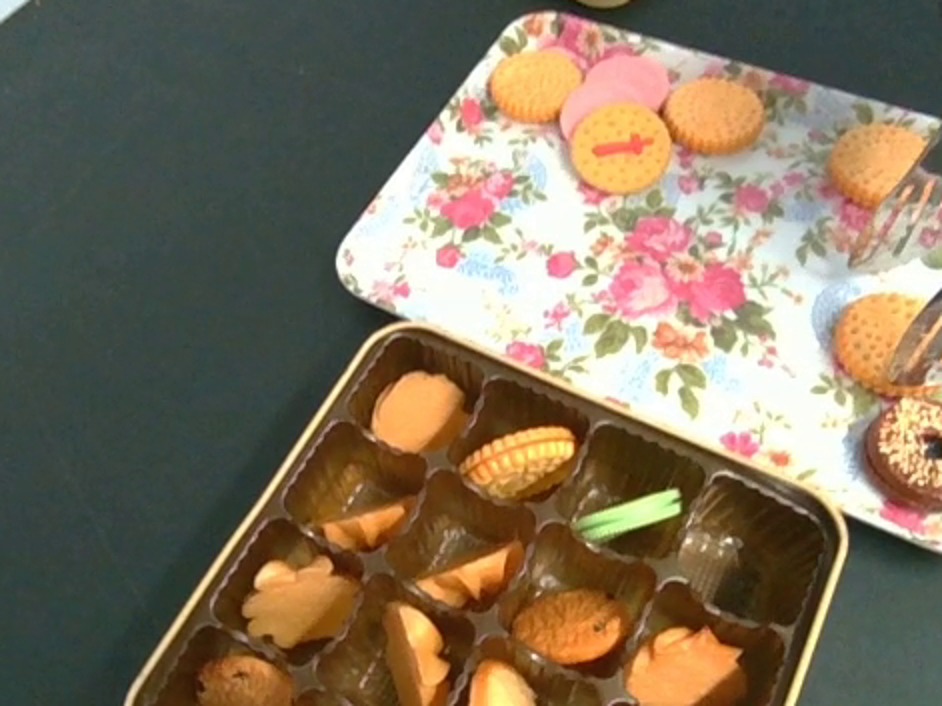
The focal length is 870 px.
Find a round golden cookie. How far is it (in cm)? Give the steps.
Pixel: (533, 81)
Endpoints: (489, 86), (577, 86)
Span in the image = 577 - 489 = 88 px
True span ≈ 4.6 cm
Depth = focal length * true span / span in the image = 870 * 4.6 / 88 = 45.5 cm
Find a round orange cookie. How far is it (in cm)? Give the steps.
Pixel: (621, 141)
Endpoints: (571, 148), (671, 148)
Span in the image = 671 - 571 = 100 px
True span ≈ 4.8 cm
Depth = focal length * true span / span in the image = 870 * 4.8 / 100 = 41.8 cm
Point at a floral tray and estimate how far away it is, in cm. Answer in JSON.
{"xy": [667, 291], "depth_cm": 39.0}
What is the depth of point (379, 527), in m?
0.312
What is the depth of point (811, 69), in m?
0.455
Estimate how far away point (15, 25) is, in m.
0.562
